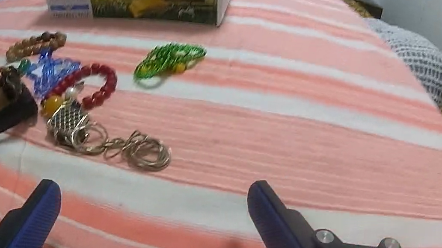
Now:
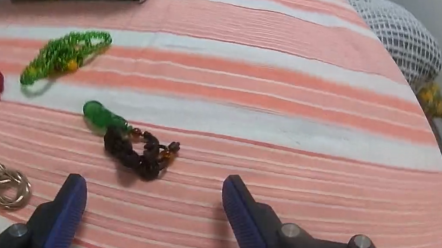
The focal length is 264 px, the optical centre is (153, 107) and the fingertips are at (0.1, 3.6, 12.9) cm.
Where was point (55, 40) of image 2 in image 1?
[161, 47]
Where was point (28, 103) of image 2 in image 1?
[148, 93]
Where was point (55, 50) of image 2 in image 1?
[166, 54]
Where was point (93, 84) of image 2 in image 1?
[200, 82]
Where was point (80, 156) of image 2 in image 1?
[208, 130]
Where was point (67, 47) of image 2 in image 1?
[173, 53]
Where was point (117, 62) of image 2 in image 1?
[214, 68]
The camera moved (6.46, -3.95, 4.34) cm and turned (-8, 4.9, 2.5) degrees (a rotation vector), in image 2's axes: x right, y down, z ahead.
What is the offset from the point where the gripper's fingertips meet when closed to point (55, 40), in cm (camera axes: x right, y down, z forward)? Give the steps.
In image 1: (161, 47)
Lens distortion: too large to triangulate
Depth by eye ~ 21.1 cm
Right of the camera ~ -8.4 cm
Down from the camera ~ -5.8 cm
Offset = (right, down, depth) - fingertips = (-8.4, -5.8, 21.1) - (0.1, 3.6, 12.9) = (-8.5, -9.4, 8.2) cm
Between the fingers? no
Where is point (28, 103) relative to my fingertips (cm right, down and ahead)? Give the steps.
In image 1: (148, 93)
Lens distortion: too large to triangulate
Depth by eye ~ 17.5 cm
Right of the camera ~ -8.9 cm
Down from the camera ~ -0.3 cm
Offset = (right, down, depth) - fingertips = (-8.9, -0.3, 17.5) - (0.1, 3.6, 12.9) = (-9.0, -3.9, 4.6) cm
Between the fingers? no
